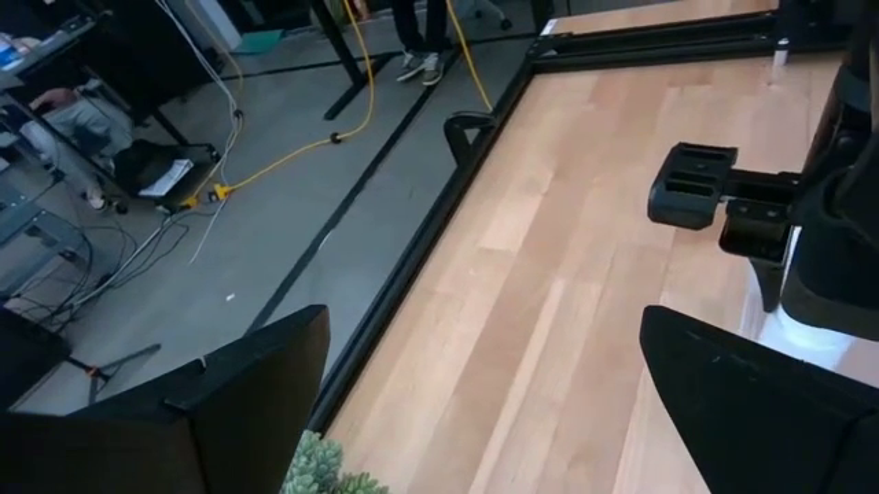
With respect to the gripper, is the green plant at x=312, y=474 located on the left or on the right?
Answer: Left.
From the end effector's own viewpoint, up or down to point at the green plant at x=312, y=474?
Answer: Down.
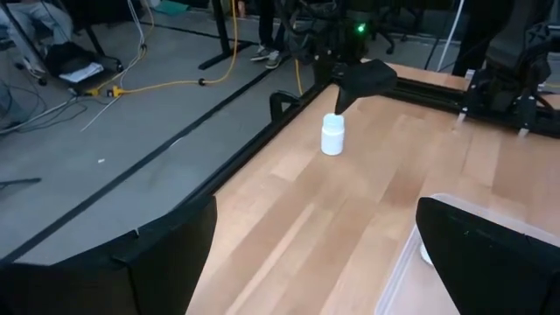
With respect to the gripper, is the bottle at x=333, y=121 located on the left or on the right?
Answer: Right.
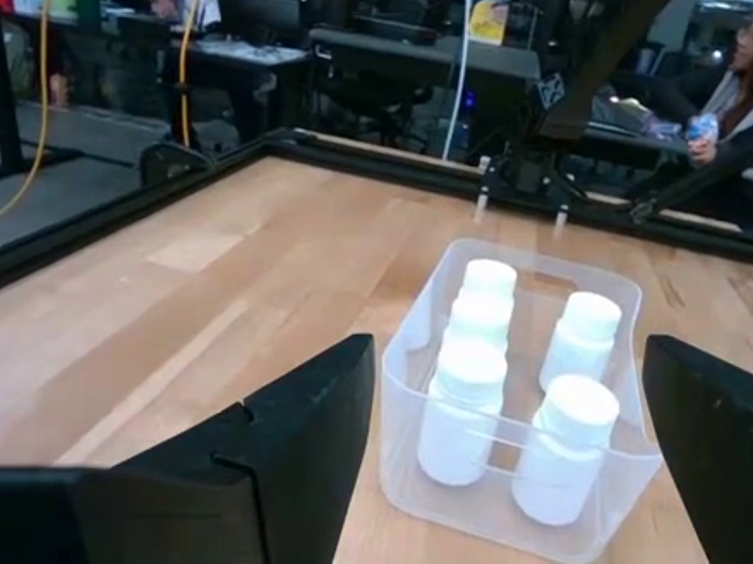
With respect to the gripper, is the white bottle at x=561, y=462 located on the left or on the right?
Answer: Right.
